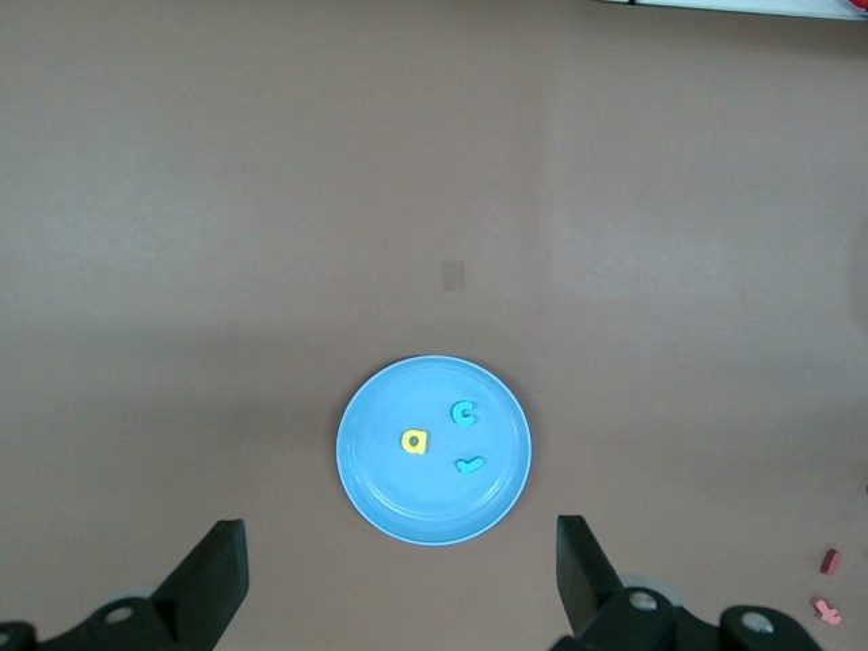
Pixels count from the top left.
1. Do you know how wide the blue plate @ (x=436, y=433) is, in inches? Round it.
~8 inches.
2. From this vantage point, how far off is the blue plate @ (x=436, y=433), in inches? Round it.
~22 inches.
